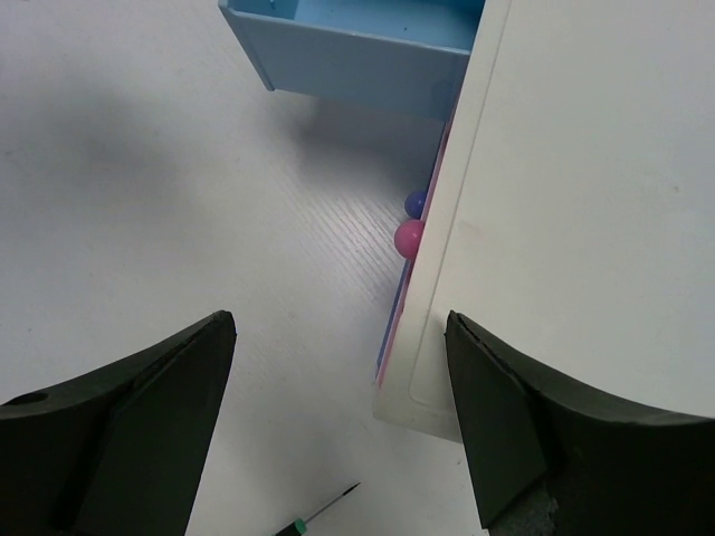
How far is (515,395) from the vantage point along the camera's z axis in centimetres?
8.5

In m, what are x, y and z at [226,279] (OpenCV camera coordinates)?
(-0.099, 0.004, 0.328)

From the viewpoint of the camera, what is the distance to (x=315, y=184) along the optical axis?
0.333 meters

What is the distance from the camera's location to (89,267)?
333 mm

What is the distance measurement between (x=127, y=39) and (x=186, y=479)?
374mm

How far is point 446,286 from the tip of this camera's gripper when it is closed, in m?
0.043

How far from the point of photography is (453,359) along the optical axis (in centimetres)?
14.1

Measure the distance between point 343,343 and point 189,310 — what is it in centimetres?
11.8

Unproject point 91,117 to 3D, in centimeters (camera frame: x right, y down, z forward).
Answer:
(-21.4, -12.6, 34.6)

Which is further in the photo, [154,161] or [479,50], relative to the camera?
[154,161]

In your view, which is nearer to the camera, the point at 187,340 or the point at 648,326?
the point at 187,340

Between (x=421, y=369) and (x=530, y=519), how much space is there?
8.2 centimetres

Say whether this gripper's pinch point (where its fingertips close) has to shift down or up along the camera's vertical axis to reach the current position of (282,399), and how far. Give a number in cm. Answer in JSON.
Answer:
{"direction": "down", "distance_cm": 7.4}

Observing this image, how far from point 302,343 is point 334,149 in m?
0.149

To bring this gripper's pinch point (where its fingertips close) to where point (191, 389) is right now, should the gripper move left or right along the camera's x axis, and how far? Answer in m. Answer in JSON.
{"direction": "left", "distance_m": 0.036}

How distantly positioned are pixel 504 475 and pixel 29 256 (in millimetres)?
381

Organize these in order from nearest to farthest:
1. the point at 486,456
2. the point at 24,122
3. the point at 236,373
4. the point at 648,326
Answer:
1. the point at 486,456
2. the point at 648,326
3. the point at 236,373
4. the point at 24,122

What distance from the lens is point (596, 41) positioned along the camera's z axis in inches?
6.72

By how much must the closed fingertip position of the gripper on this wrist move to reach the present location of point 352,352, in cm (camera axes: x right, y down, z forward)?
(0.2, 4.0, 16.9)

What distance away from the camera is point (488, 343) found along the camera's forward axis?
112mm

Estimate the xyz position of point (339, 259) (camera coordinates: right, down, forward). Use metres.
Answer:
(-0.014, -0.011, 0.326)

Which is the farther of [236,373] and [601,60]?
[236,373]

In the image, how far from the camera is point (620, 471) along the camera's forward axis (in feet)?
0.174

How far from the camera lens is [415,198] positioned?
11.21 inches

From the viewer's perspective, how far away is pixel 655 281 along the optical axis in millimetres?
161

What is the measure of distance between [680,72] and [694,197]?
50 millimetres

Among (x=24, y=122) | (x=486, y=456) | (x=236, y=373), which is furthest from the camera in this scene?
(x=24, y=122)
